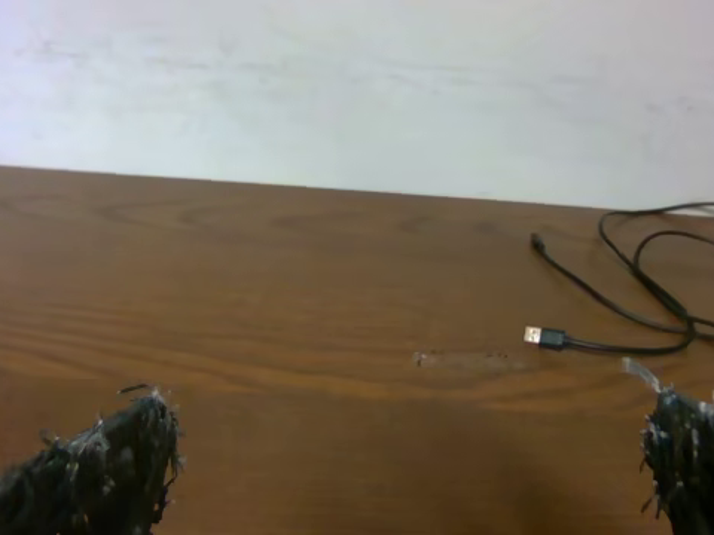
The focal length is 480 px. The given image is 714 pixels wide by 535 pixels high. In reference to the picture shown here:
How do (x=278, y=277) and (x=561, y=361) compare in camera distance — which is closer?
(x=561, y=361)

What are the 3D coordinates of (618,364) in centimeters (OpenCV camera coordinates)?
(20.0, 7.5, 35.3)

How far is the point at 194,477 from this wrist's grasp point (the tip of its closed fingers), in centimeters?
21.8

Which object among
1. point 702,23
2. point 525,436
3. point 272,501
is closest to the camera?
point 272,501

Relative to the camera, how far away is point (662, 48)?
49.8 cm

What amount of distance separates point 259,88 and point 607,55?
1.297 ft

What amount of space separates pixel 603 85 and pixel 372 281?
0.355 meters

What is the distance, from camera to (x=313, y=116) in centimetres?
57.9

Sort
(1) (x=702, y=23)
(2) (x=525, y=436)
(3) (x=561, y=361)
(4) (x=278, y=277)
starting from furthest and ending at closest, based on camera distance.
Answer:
(1) (x=702, y=23) > (4) (x=278, y=277) > (3) (x=561, y=361) > (2) (x=525, y=436)

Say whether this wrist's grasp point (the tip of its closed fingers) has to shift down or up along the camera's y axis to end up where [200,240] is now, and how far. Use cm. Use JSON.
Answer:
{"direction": "up", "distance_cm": 6.2}

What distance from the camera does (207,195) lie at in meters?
0.593

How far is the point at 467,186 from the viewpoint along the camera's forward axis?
60.5cm

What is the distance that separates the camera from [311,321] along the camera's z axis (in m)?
0.393

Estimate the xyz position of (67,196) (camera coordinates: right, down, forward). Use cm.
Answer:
(-33.1, -8.1, 57.9)

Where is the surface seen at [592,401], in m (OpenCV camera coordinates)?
(0.163, 0.093, 0.321)

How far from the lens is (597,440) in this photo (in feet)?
0.961

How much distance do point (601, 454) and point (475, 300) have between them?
16.8cm

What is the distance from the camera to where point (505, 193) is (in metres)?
0.604

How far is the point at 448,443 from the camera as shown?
0.293 metres

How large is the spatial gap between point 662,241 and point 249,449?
1.634ft

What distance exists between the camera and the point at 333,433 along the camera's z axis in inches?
11.78

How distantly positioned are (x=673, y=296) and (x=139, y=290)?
1.573 feet

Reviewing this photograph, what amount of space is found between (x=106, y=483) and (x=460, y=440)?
0.249m

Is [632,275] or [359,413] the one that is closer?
[359,413]

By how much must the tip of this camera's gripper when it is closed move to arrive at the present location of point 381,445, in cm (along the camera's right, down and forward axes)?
(0.7, 7.3, 19.7)

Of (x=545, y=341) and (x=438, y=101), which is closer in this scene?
(x=545, y=341)

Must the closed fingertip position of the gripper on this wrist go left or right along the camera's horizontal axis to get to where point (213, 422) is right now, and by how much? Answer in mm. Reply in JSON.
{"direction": "left", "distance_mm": 96}
